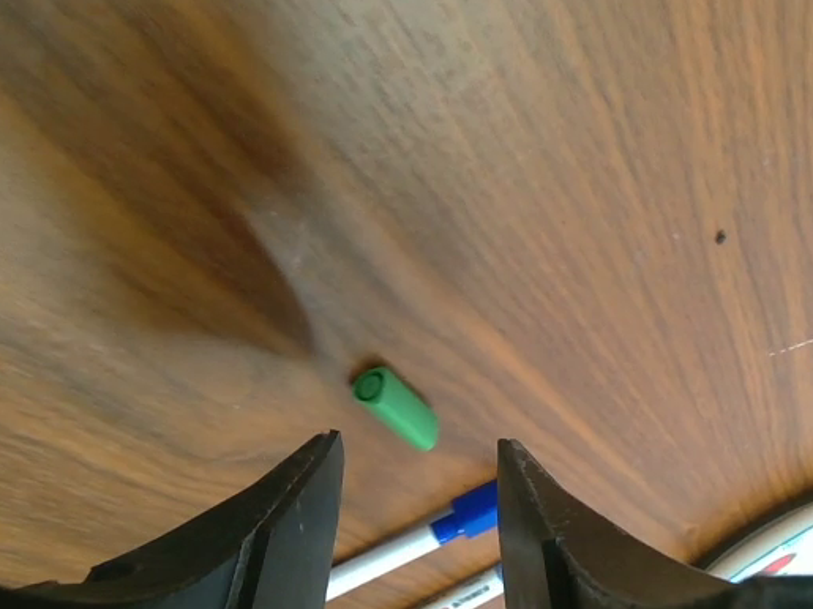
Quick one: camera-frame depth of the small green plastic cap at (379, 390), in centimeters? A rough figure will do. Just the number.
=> 16
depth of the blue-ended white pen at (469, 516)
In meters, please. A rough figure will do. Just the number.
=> 0.23
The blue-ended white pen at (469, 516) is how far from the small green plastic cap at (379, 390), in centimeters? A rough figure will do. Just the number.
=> 8
